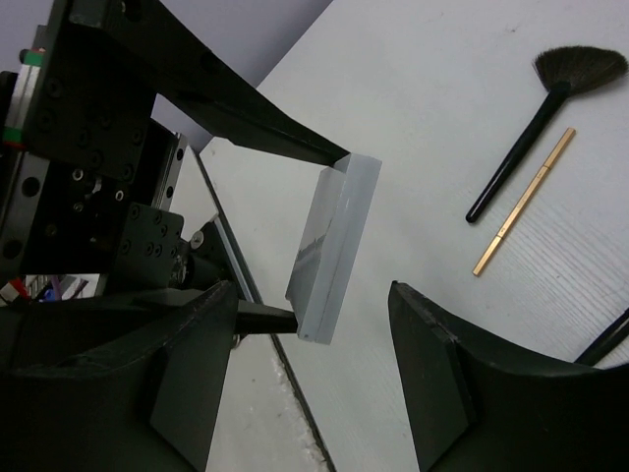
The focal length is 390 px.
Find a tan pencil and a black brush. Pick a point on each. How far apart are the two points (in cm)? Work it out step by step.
Tan pencil: pixel (568, 135), depth ≈ 33.3 cm
Black brush: pixel (571, 71), depth ≈ 34.2 cm
Gap in the image plane ≈ 6.0 cm
Depth gap = 34.2 - 33.3 = 0.9 cm
Distance = √(gap in the image plane² + depth gap²) = √(6.0² + 0.9²) = 6.1 cm
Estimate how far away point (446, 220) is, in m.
0.38
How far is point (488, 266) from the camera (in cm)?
34.5
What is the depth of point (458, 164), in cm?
38.9
